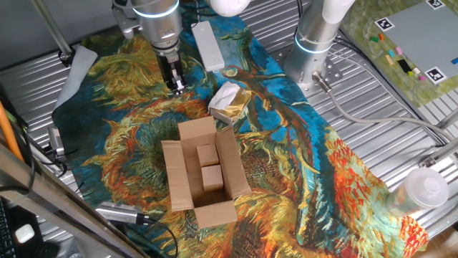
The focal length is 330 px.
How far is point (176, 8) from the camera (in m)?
0.726
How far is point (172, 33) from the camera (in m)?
0.742
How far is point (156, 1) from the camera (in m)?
0.661
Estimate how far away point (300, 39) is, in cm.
107.1
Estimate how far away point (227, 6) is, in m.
0.631
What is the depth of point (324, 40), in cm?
103.2
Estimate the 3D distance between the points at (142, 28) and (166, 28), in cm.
5.5
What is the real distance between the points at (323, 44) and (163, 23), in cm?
55.8
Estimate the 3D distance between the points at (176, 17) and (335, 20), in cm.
49.2
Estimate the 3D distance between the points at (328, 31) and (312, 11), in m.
0.083
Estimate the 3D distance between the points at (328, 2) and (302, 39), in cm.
18.9
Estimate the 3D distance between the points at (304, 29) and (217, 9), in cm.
47.5
